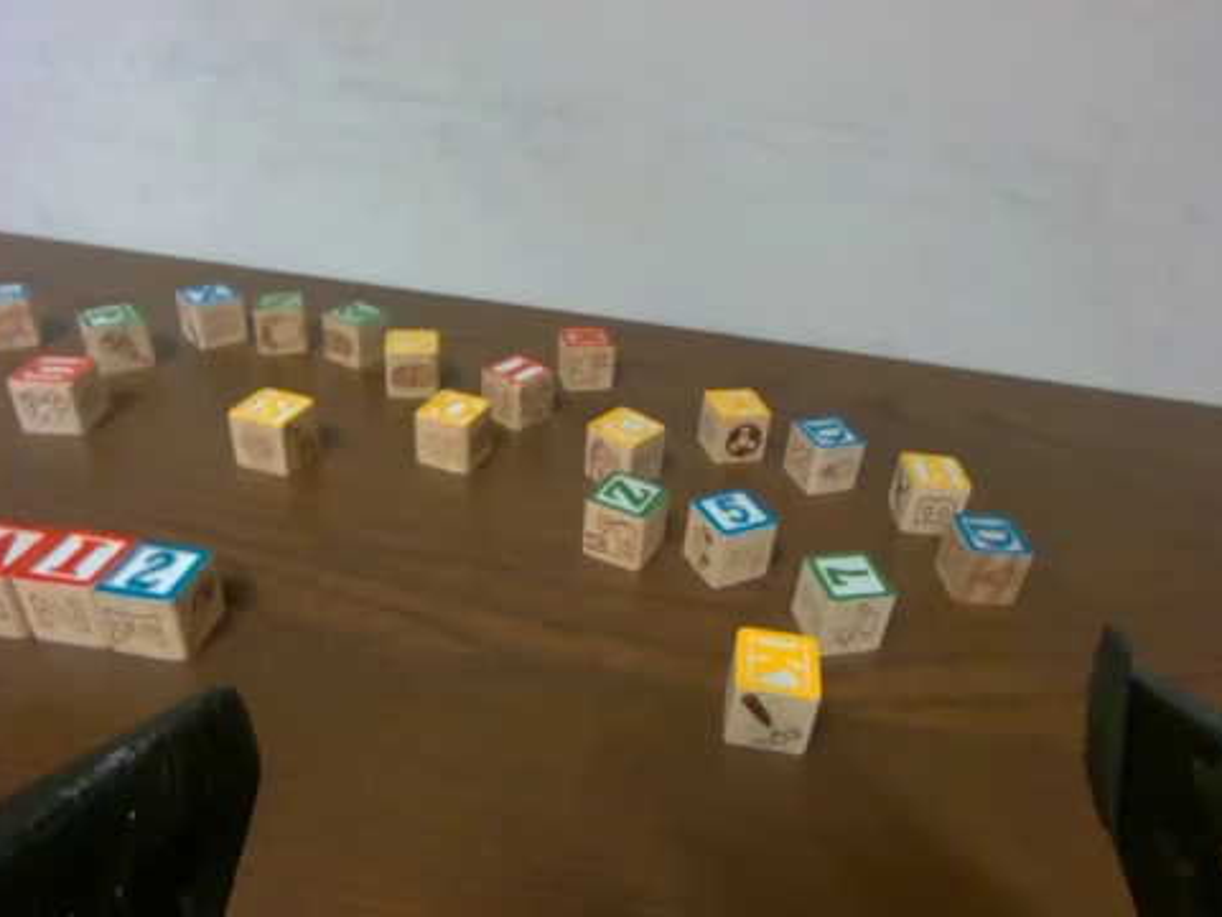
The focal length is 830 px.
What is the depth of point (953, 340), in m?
0.62
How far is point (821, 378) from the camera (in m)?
0.58
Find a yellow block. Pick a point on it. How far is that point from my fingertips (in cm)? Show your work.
Where the fingertips would meet: pixel (655, 758), depth ≈ 9.5 cm
Yellow block: pixel (772, 678), depth ≈ 29.0 cm
Ahead = object depth - fingertip depth = 29.0 - 9.5 = 19.5 cm
Right of the fingertips ≈ 4.1 cm
Down from the fingertips ≈ 4.4 cm
Distance = √(ahead² + right² + down²) = √(19.5² + 4.1² + 4.4²) = 20.4 cm
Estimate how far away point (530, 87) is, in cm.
55.3
